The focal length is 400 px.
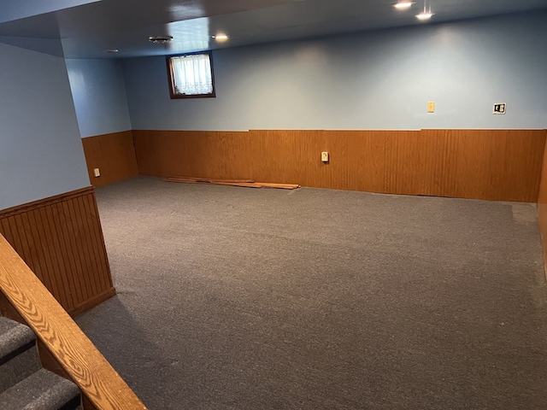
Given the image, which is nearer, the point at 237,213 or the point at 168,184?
the point at 237,213

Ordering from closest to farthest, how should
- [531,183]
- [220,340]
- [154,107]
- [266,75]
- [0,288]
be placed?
[0,288] → [220,340] → [531,183] → [266,75] → [154,107]

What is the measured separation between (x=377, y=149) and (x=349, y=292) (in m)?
2.82

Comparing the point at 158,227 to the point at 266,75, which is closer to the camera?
the point at 158,227

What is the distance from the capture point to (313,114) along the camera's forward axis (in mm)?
5531

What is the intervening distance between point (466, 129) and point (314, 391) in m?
3.84

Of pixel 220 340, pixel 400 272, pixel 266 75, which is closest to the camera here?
pixel 220 340

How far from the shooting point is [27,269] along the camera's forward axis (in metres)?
1.63

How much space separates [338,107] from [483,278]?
309 cm

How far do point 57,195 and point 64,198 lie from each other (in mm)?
52

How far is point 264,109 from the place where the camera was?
5.88 metres

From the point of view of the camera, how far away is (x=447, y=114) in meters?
4.73

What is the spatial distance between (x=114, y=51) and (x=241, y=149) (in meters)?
2.21

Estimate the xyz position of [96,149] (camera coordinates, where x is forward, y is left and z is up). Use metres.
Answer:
(6.55, 2.93, 0.93)

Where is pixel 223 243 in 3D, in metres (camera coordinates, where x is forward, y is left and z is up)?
(3.90, 0.49, -0.38)

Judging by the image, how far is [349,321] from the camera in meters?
2.55

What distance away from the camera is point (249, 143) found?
20.1 ft

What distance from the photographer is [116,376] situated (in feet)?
4.40

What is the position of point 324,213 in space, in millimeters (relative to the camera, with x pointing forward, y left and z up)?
(4652, -597, -95)

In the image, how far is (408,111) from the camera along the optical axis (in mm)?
4930

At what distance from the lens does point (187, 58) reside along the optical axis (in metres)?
6.28

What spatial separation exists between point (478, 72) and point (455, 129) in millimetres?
661

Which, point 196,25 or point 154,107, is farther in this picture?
point 154,107
